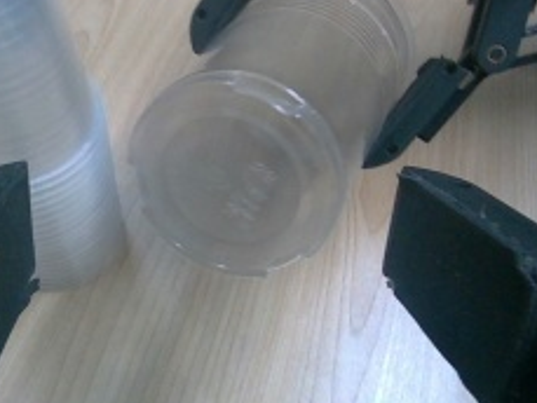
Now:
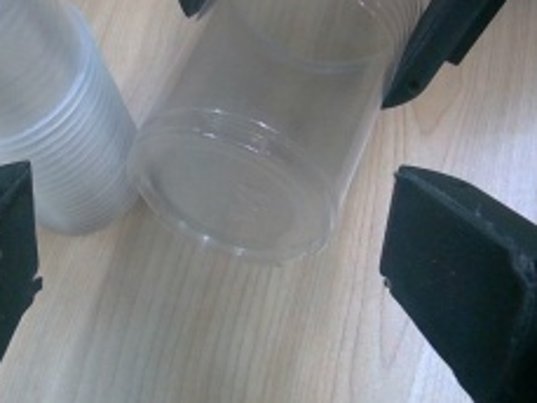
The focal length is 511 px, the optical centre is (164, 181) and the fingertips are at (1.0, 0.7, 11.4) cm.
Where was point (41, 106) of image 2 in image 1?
[46, 162]
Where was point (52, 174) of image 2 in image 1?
[42, 226]
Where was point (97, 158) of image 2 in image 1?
[81, 221]
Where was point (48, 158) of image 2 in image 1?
[41, 210]
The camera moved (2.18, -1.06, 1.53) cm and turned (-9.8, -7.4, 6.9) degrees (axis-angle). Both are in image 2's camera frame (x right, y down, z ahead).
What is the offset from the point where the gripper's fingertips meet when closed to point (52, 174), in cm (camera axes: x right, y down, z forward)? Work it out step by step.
Match in image 1: (42, 226)
Lens distortion: small
Corrected for the turn = (42, 226) rotated by (9.8, 7.4, -6.9) degrees = (111, 149)
Parallax in x = 111 - 52 = 59 px
Pixels from centre = 111 - 164 = -53 px
Depth = (focal length * move right - pixels from centre * move ahead) / parallax = (511 * 2.18 - (-53) * 1.53) / 59 = (1113.98 - (-81.09)) / 59 = 1195.07 / 59 = 20.3 cm
Right of the camera = (x - centre x) * depth / focal length = (52 - 164) * 20.3 / 511 = -4.4 cm
Down from the camera = (y - centre y) * depth / focal length = (174 - 181) * 20.3 / 511 = -0.3 cm
From the fingertips = (right, down, depth) - fingertips = (-4.4, -0.3, 20.3) - (1.0, 0.7, 11.4) = (-5.4, -1.0, 8.9) cm
If I closed now, would that point be between the fingertips? no
